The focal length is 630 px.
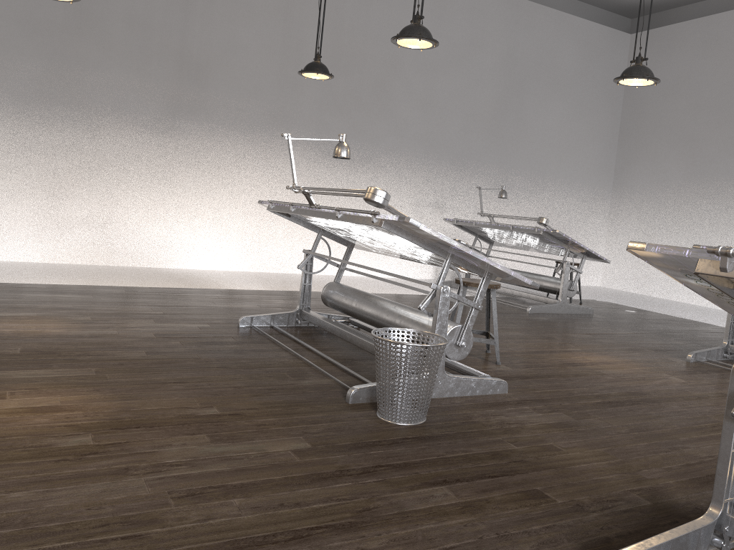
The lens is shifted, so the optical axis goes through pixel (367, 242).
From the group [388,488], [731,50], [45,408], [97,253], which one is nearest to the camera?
[388,488]

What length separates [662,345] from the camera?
5566mm

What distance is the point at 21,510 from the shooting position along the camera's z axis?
1.76 meters

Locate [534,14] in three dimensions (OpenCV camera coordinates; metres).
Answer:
(2.58, -3.51, 9.79)

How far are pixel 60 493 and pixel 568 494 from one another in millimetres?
1659

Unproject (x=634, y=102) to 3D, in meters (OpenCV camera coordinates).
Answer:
(4.51, -2.34, 10.69)

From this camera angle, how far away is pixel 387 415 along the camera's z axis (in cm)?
289

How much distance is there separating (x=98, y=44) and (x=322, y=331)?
4.45 m

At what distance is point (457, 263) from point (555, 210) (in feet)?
24.8

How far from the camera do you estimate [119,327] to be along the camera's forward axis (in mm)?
4116

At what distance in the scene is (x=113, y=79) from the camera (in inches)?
277

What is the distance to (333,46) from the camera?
8247 mm

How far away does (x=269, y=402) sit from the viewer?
290 centimetres

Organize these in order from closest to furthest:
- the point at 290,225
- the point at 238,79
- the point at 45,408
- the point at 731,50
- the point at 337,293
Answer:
the point at 45,408, the point at 337,293, the point at 238,79, the point at 290,225, the point at 731,50

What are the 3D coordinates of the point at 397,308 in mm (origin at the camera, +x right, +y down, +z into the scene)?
(185, 405, 3863)

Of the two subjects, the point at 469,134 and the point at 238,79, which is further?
the point at 469,134

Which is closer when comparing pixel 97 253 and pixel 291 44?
pixel 97 253

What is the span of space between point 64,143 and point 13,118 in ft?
1.72

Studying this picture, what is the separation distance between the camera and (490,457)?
250 cm

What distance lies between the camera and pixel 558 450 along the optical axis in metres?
2.67

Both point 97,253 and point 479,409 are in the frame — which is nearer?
point 479,409

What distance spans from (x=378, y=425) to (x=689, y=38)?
31.4 feet

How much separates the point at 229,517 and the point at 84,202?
5960 mm
